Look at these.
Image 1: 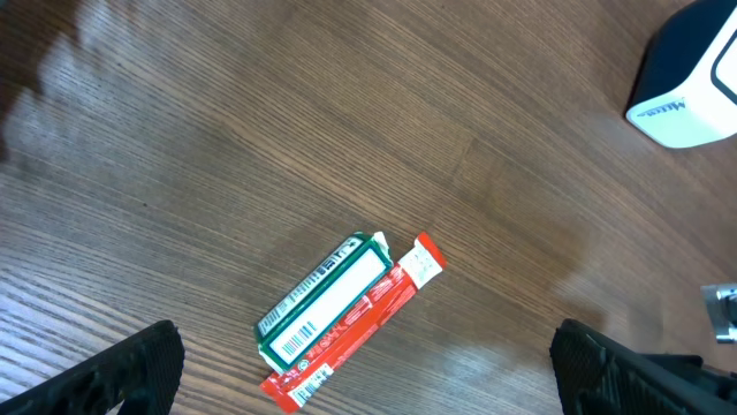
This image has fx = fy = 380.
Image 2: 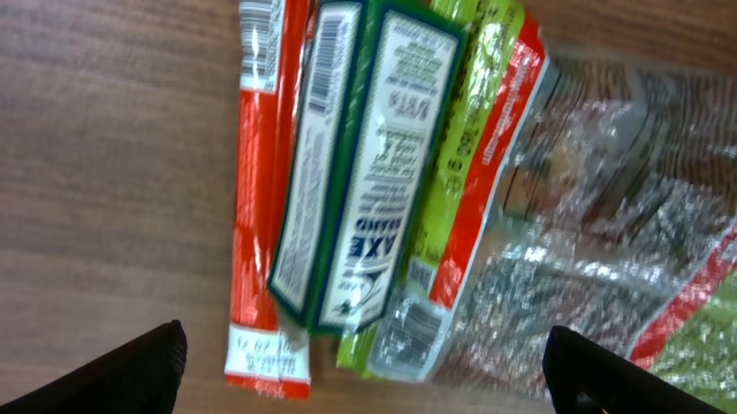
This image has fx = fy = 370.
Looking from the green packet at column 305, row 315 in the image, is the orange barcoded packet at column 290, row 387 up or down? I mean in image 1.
down
